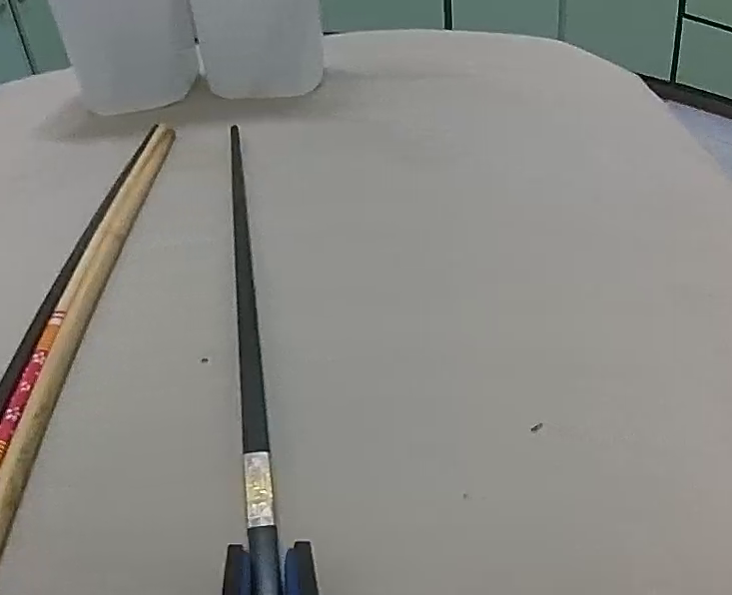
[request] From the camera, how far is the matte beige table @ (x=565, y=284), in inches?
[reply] 7.5in
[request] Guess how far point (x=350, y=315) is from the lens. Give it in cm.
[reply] 18.1cm
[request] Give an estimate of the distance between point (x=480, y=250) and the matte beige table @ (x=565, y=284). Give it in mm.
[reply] 31mm
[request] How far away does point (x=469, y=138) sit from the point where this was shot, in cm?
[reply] 27.3cm
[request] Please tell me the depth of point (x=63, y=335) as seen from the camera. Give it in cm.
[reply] 17.3cm
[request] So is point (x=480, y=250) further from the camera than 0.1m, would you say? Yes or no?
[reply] yes
